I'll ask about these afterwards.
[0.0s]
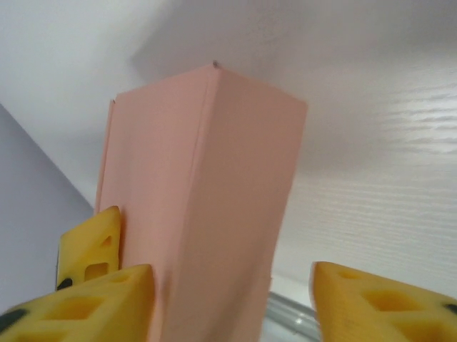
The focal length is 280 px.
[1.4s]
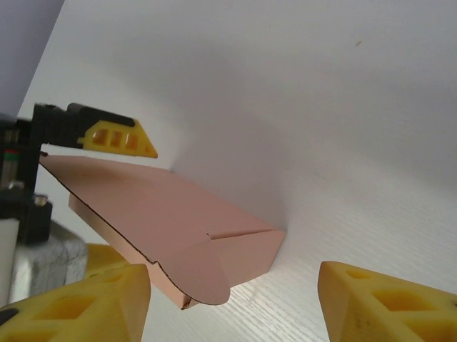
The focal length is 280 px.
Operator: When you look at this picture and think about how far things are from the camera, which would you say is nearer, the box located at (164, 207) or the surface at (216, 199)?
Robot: the box located at (164, 207)
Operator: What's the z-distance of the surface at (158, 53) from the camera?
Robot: 35.9 cm
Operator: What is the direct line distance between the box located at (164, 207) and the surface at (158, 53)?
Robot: 25.1 cm
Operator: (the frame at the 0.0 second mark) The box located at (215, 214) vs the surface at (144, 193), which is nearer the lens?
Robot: the box located at (215, 214)
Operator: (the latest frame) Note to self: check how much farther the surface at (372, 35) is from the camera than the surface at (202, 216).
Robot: 3.3 cm
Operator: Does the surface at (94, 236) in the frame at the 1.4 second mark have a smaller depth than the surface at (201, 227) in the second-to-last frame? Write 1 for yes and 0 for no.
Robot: 0
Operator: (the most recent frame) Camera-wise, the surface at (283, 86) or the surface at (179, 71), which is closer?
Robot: the surface at (283, 86)
